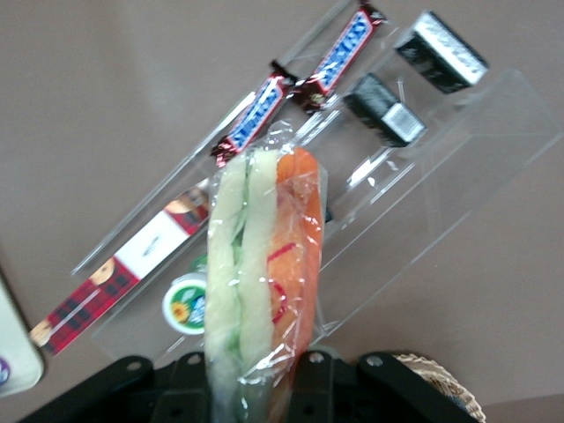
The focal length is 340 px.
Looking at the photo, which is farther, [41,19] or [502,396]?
[502,396]

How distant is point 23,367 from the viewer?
0.510 meters

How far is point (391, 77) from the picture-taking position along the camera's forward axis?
1.419 ft

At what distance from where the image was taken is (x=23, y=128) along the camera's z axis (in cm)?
44.7

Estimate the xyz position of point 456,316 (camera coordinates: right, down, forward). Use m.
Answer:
(0.251, 0.154, 0.494)

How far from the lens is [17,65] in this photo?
0.432 m

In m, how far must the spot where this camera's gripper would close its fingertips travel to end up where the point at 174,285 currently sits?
0.179

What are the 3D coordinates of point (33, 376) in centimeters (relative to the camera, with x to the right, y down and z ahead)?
(-38.5, 25.1, 51.2)

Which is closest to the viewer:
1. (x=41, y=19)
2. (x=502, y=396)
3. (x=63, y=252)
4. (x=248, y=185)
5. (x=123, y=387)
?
(x=123, y=387)

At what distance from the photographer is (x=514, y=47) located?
423mm

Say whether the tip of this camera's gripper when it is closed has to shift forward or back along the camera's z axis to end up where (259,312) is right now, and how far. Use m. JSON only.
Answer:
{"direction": "back", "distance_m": 0.049}

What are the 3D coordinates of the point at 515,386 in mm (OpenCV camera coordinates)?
(352, 268, 515)

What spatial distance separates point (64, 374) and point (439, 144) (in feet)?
2.108

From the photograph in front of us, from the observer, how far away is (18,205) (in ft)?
1.531

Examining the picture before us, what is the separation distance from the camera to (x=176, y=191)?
46.1 cm

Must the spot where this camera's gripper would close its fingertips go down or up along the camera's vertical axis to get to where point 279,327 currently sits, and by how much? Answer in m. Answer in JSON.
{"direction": "up", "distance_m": 0.017}

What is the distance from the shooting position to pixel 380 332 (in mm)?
500

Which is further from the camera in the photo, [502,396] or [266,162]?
[502,396]

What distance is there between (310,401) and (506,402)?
0.607 meters

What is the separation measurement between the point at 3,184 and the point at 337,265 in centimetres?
47.6

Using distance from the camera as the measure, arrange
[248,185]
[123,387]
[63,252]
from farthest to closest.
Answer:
[63,252]
[248,185]
[123,387]

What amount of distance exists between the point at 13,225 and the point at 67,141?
146 mm

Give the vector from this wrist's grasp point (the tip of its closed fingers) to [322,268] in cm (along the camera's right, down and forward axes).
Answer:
(6.1, 2.6, 32.6)

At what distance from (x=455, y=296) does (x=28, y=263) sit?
24.27 inches

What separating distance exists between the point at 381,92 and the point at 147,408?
292mm

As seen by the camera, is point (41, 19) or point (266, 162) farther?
point (41, 19)

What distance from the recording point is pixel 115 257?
1.194 feet
